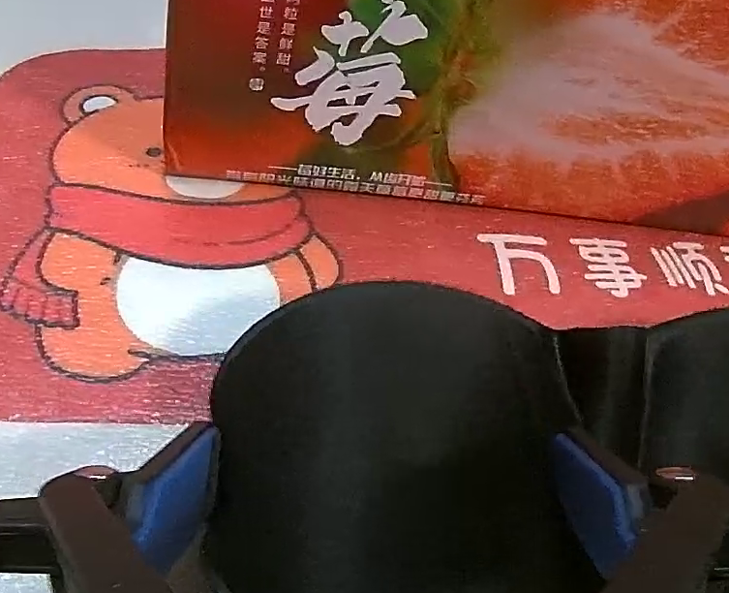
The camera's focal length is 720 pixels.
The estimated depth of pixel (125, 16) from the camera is 28.7 centimeters.
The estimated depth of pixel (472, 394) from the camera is 14.7 centimeters.
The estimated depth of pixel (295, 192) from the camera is 22.7 centimeters.
